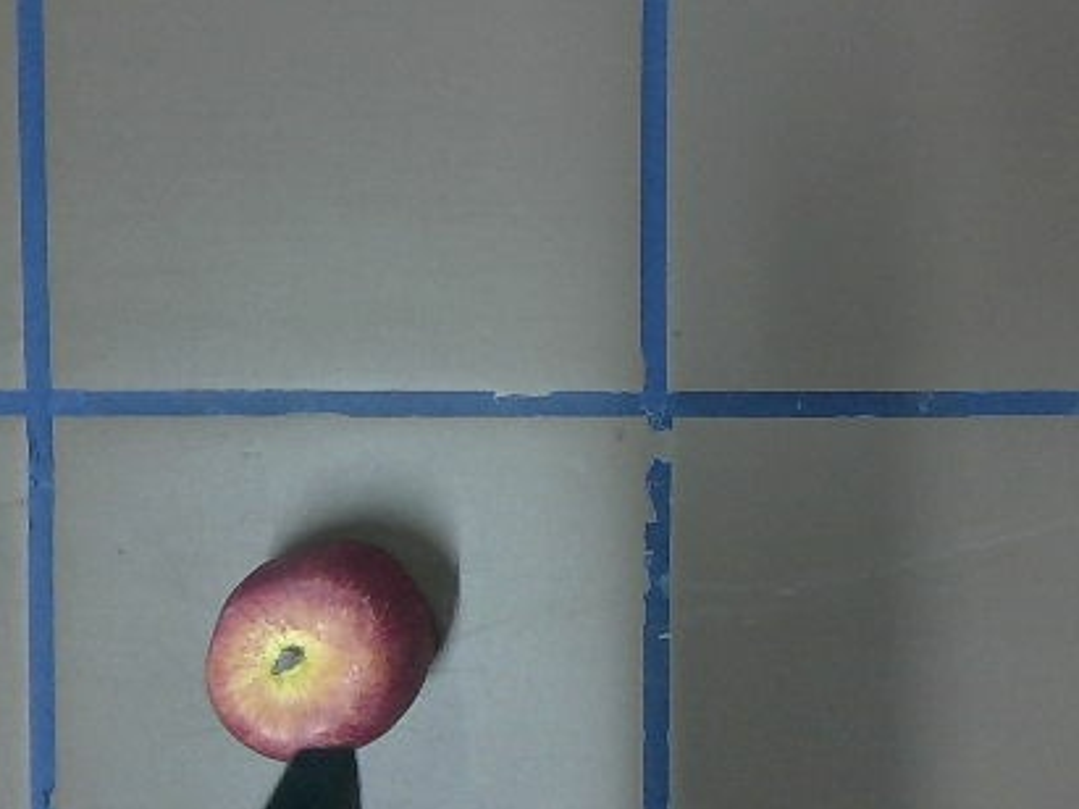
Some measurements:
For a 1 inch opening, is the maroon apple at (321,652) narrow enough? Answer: nope
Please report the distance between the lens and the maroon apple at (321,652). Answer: 41.9 centimeters
